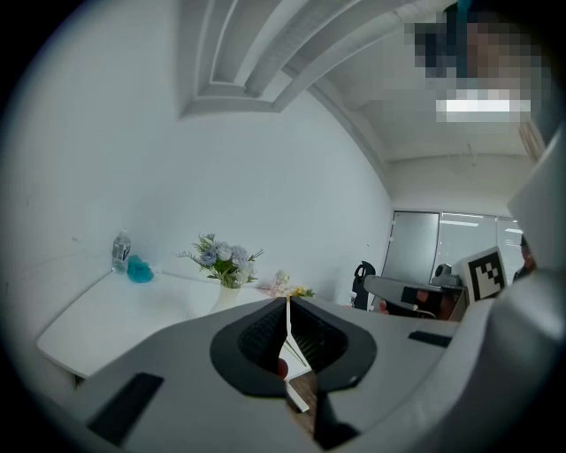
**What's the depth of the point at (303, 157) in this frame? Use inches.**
The point at (303, 157) lies at roughly 37.9 in from the camera.

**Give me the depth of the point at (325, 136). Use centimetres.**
The estimated depth of the point at (325, 136) from the camera is 107.2 cm.

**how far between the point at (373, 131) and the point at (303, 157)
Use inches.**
Straight-line distance, the point at (373, 131) to the point at (303, 157): 79.0 in.

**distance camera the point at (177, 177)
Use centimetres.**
In this image, the depth of the point at (177, 177) is roughly 55.1 cm.

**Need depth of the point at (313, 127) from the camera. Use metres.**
The camera sees the point at (313, 127) at a depth of 0.992 m.

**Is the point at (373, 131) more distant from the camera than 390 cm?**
no

